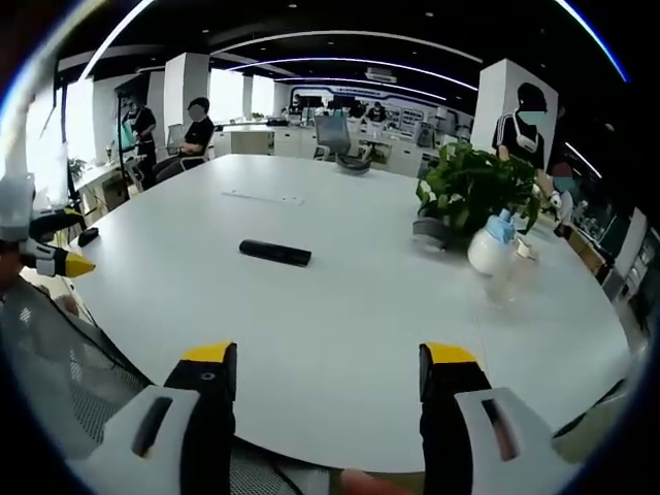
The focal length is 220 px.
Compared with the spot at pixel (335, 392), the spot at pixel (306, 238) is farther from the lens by 27.2 cm.
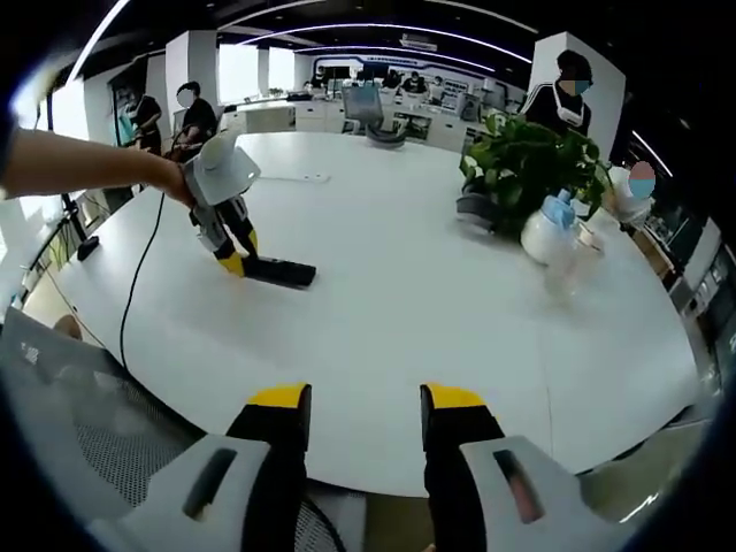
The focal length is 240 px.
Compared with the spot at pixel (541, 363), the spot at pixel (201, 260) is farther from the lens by 9.7 cm.
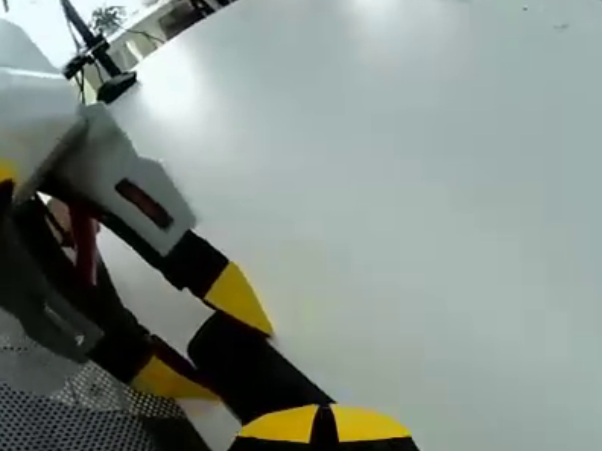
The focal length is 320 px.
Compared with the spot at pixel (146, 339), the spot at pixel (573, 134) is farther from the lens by 3.9 cm.
